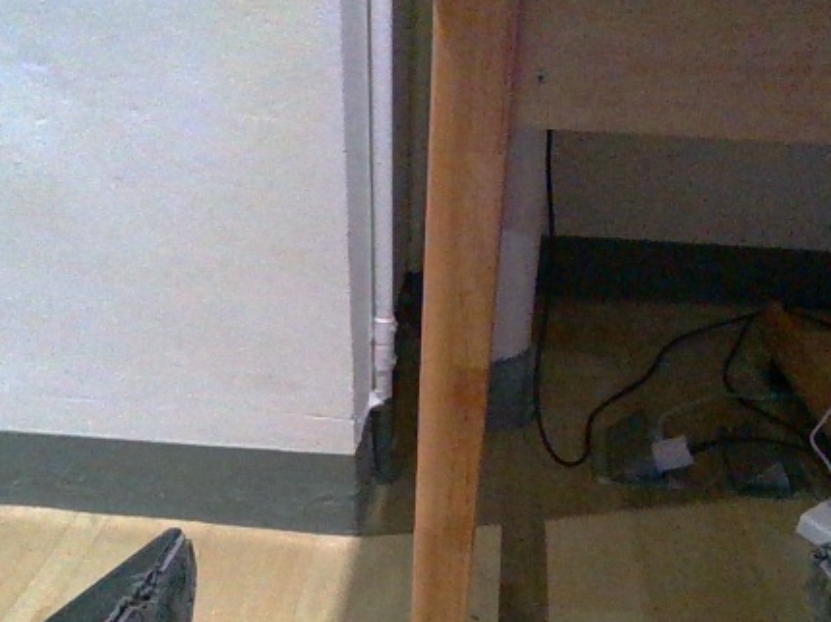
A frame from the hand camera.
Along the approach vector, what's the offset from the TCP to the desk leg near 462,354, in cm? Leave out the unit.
27.4
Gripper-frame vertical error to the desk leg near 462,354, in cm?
down 10.5
